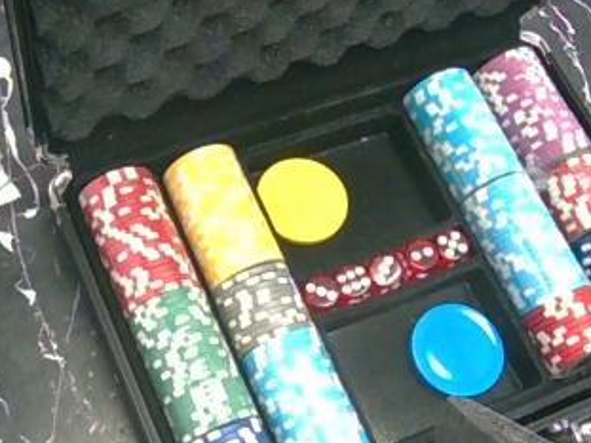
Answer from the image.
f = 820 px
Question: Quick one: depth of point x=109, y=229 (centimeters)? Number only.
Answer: 38.6

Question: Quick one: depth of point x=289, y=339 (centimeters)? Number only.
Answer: 37.6

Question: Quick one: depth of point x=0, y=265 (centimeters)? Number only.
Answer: 41.0

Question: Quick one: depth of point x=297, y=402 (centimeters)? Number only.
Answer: 36.6

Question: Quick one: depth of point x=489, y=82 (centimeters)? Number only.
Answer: 47.7

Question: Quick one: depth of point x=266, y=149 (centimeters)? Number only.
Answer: 44.5

